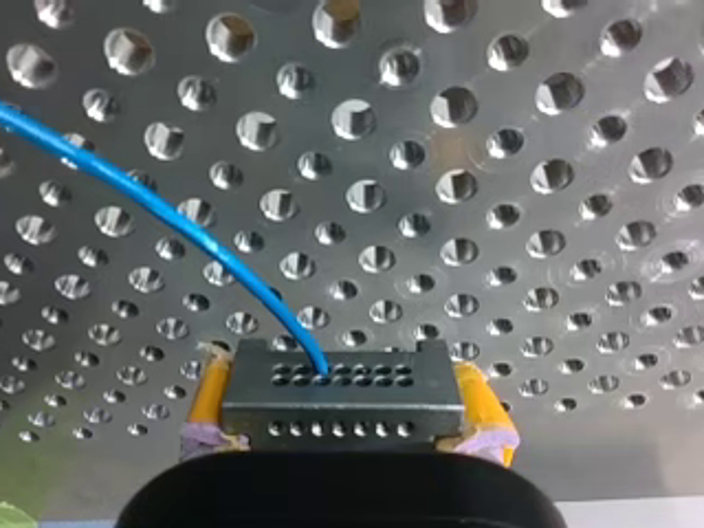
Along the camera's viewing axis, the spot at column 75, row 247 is 16.2 centimetres out.
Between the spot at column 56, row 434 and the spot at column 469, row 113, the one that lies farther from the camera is the spot at column 56, row 434.
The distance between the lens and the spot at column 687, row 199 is 15.0 centimetres.
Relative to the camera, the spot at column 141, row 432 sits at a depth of 22.4 centimetres.
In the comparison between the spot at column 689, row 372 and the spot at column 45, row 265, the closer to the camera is the spot at column 45, row 265.
